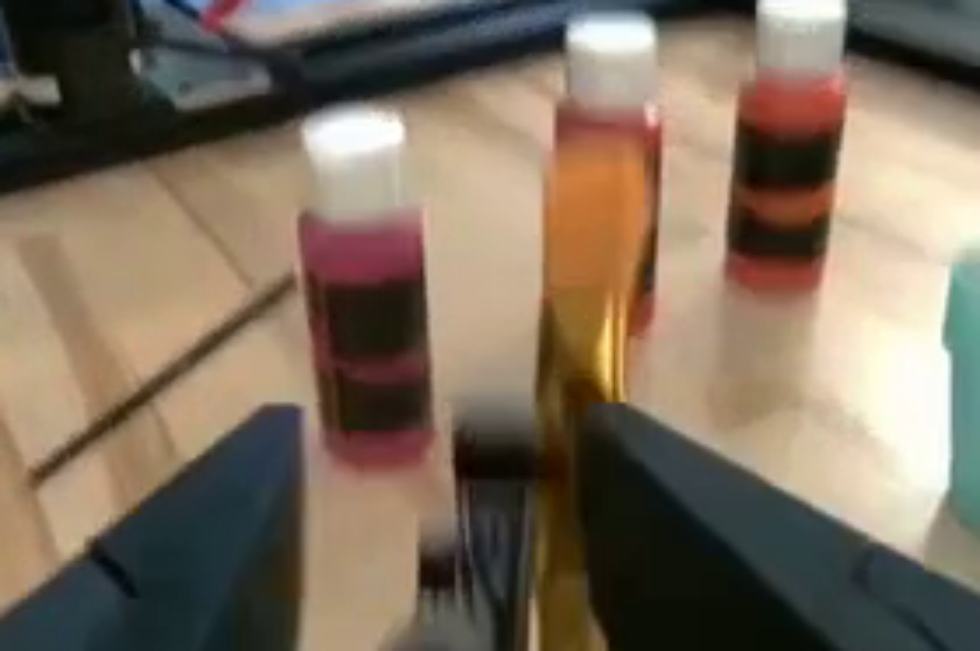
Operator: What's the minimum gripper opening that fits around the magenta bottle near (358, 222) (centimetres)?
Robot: 3.2 centimetres.
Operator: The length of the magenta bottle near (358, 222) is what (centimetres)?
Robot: 10.2 centimetres.
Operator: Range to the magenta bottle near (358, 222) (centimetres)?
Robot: 29.2 centimetres.
